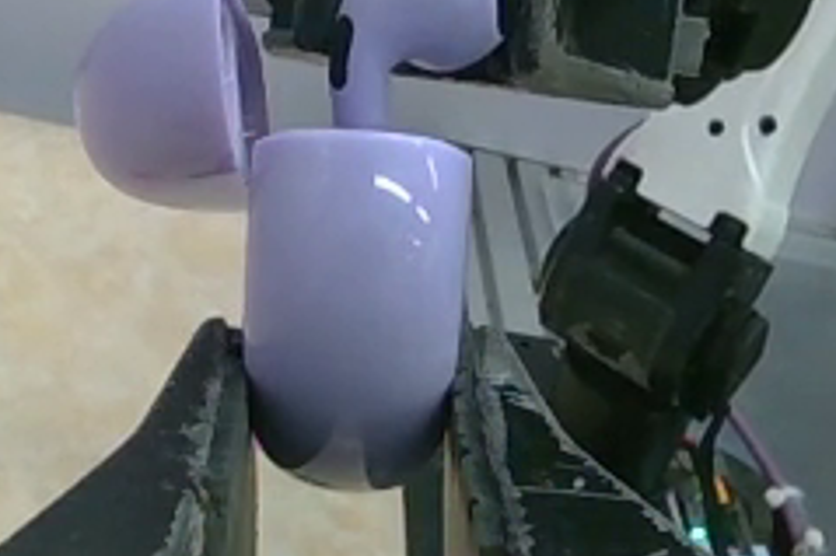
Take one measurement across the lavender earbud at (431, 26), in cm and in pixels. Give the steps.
Physical span: about 1.6 cm
Endpoints: (341, 26), (501, 26)
Span in pixels = 501 - 341 = 160 px
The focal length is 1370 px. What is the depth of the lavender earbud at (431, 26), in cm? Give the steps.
Depth = focal length * physical span / span in pixels = 1370 * 1.6 / 160 = 13.7 cm
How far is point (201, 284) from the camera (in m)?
0.690
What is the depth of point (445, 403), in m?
0.126
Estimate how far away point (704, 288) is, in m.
0.518
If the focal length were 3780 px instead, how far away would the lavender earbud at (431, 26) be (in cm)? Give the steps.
Depth = focal length * physical span / span in pixels = 3780 * 1.6 / 160 = 37.8 cm
